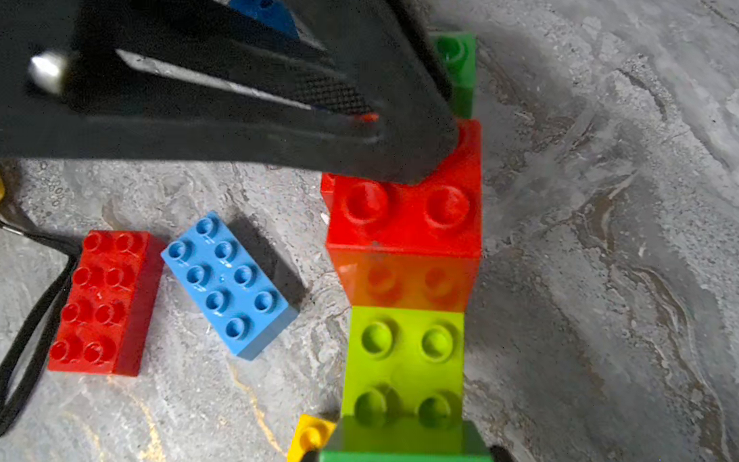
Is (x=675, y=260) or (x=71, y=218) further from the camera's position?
(x=71, y=218)

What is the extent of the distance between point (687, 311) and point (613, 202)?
60 mm

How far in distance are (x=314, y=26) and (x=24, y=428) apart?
0.821ft

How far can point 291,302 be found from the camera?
23.4cm

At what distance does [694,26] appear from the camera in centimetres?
25.8

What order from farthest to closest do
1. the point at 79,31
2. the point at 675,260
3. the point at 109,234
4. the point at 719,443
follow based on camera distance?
the point at 109,234 → the point at 675,260 → the point at 719,443 → the point at 79,31

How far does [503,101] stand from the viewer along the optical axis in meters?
0.258

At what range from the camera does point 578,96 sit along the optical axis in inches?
9.95

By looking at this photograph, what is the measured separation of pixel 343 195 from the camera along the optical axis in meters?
0.096

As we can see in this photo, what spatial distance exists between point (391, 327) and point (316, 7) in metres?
0.069

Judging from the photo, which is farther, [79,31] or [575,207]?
[575,207]

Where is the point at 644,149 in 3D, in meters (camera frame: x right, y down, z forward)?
(0.150, -0.042, 0.236)

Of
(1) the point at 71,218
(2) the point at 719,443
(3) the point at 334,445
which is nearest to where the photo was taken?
(3) the point at 334,445

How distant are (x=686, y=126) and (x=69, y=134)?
0.279 meters

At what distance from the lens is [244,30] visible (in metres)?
0.107

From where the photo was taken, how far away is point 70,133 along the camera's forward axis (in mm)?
77

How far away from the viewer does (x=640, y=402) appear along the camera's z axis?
0.197 meters

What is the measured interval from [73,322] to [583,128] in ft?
0.892

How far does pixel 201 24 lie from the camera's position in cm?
10.5

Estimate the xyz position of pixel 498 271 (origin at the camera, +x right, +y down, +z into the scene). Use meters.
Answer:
(0.065, 0.019, 0.225)

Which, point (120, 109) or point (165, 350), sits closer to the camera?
point (120, 109)

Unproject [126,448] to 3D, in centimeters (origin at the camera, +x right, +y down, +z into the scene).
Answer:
(-11.0, 9.3, 22.1)
